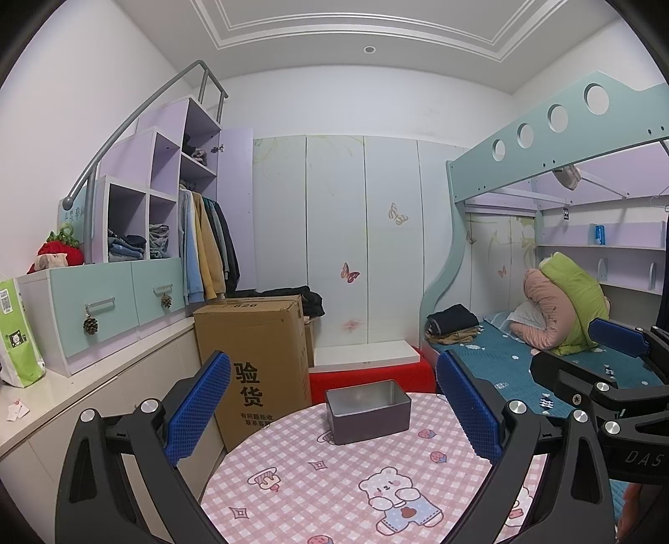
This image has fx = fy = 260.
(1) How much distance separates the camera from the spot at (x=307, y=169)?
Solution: It's about 165 centimeters away.
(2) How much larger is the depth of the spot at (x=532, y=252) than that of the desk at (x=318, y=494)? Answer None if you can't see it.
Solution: Roughly 148 centimeters.
